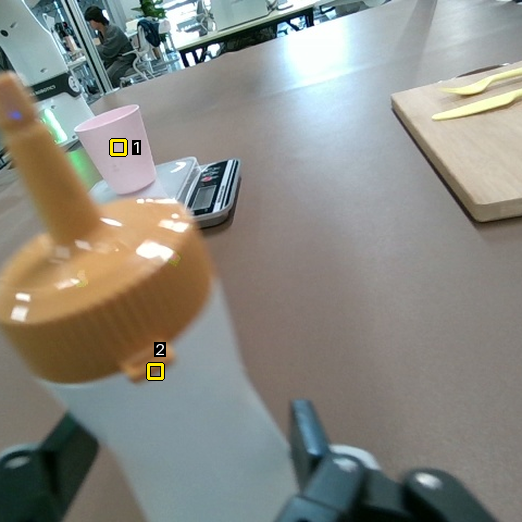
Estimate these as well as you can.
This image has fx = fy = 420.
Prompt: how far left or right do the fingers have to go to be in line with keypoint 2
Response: left by 0.008 m

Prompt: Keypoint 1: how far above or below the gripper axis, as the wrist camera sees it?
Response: up by 0.149 m

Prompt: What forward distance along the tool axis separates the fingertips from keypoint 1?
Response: 0.305 m

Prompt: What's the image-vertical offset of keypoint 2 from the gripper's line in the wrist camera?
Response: up by 0.035 m

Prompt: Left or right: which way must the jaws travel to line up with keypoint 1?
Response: left

